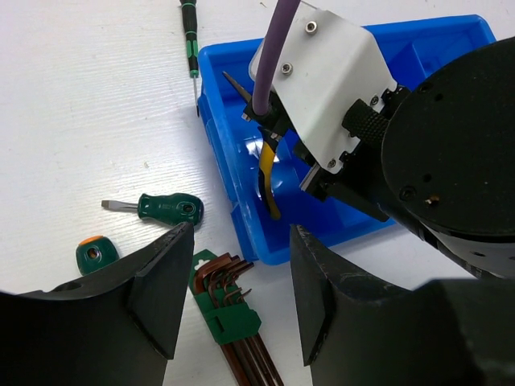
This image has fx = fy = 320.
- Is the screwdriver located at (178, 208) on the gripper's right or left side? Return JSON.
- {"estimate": "left"}
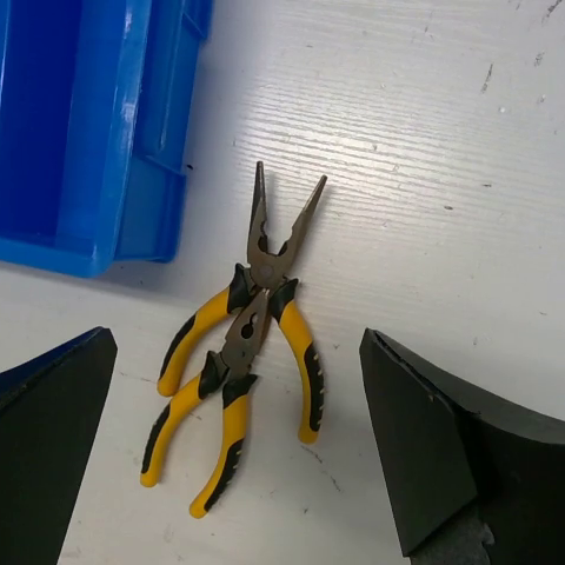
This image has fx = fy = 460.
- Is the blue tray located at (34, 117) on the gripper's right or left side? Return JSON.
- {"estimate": "left"}
